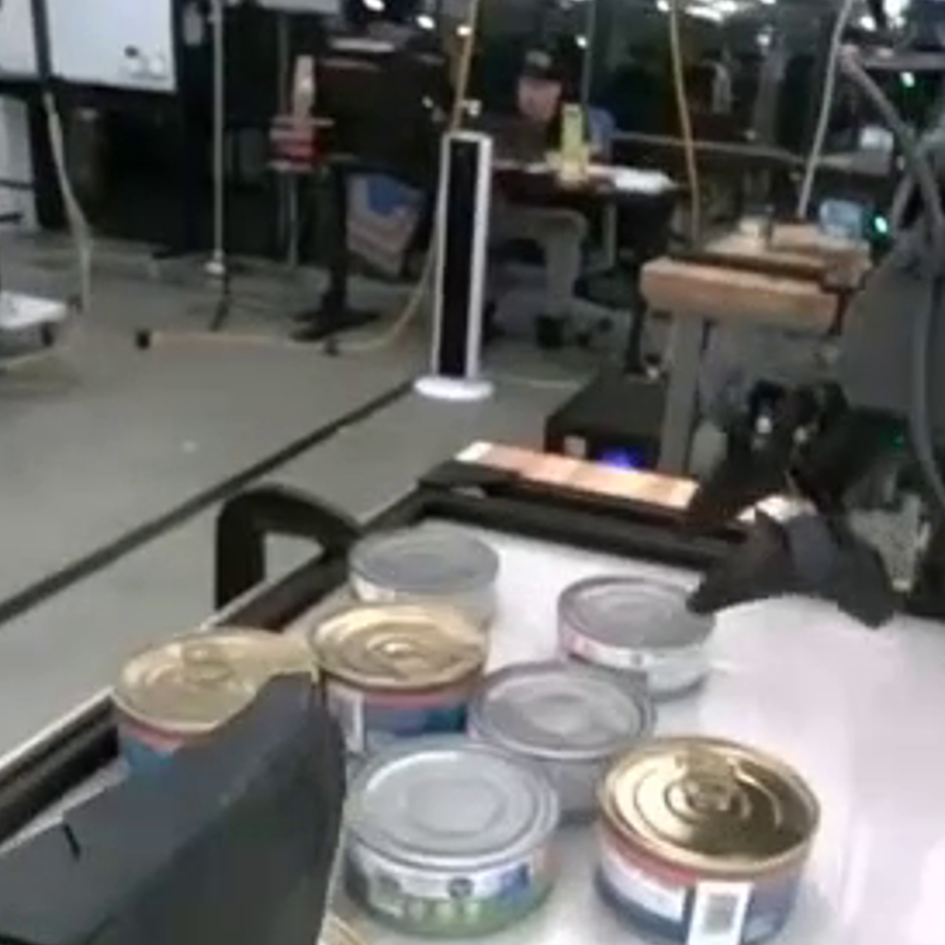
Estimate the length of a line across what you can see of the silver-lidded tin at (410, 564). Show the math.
True span ~ 8.7 cm
Edges: (351, 552), (493, 581)
Apparent span = sqrt((493 - 351)**2 + (581 - 552)**2) = 145 px
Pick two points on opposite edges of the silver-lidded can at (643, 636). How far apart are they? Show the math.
True span ~ 8.0 cm
Edges: (563, 629), (708, 642)
Apparent span = sqrt((708 - 563)**2 + (642 - 629)**2) = 146 px
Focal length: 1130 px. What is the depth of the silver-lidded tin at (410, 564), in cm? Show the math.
Depth = focal length * true span / apparent span = 1130 * 8.7 / 145 = 67.8 cm
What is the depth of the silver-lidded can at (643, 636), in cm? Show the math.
Depth = focal length * true span / apparent span = 1130 * 8.0 / 146 = 61.9 cm
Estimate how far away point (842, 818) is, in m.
0.515
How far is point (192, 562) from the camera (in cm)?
259.8
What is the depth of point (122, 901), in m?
0.065
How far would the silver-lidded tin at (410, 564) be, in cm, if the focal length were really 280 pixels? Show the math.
Depth = focal length * true span / apparent span = 280 * 8.7 / 145 = 16.8 cm
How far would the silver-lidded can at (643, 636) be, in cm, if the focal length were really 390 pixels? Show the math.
Depth = focal length * true span / apparent span = 390 * 8.0 / 146 = 21.4 cm
